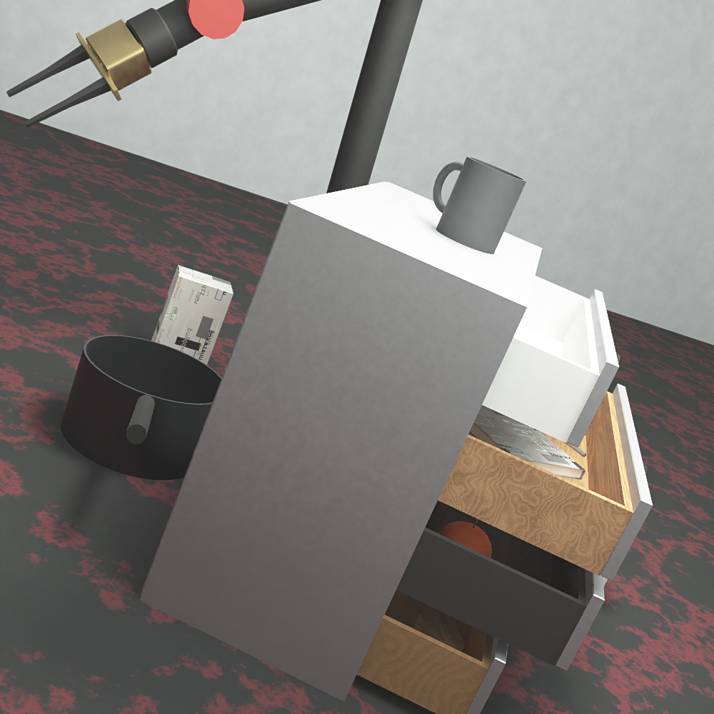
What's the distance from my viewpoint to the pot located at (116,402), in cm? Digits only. 122.8
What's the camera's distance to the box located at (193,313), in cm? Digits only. 162.6
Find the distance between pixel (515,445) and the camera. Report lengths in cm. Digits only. 116.1
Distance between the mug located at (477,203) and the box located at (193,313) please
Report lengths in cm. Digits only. 68.6
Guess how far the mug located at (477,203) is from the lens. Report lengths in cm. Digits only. 107.9
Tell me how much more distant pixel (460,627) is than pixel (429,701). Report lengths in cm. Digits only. 17.9
